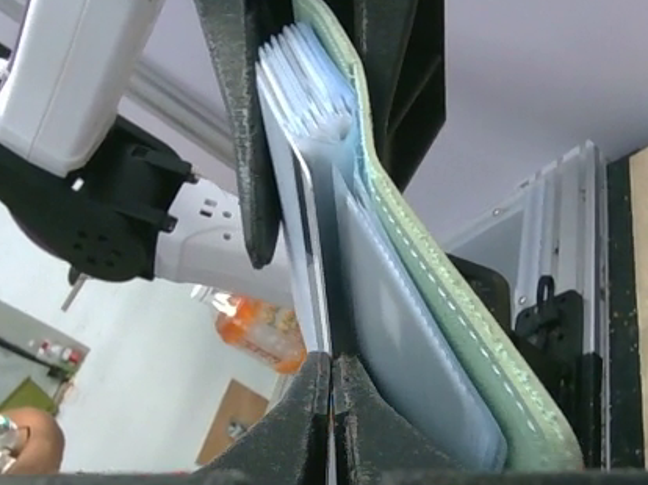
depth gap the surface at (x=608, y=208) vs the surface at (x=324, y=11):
405 millimeters
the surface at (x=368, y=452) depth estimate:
82 millimeters
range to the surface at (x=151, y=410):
2756 millimeters
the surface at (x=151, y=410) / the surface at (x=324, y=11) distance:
2815 millimeters
